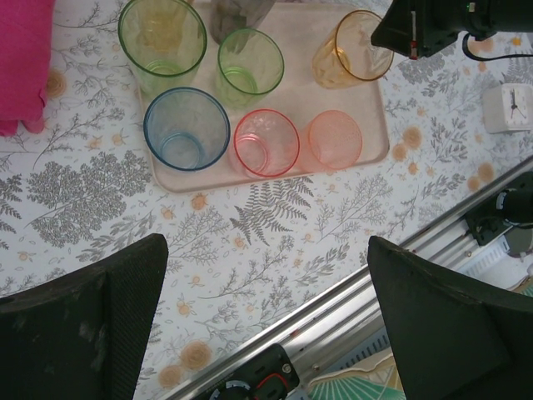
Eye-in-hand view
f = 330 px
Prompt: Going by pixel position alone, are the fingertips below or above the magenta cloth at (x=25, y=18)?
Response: below

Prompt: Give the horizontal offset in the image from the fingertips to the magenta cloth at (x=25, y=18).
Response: 26.6 cm left

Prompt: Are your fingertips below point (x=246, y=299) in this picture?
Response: no

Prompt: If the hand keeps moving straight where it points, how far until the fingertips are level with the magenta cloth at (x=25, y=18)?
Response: 29.6 cm

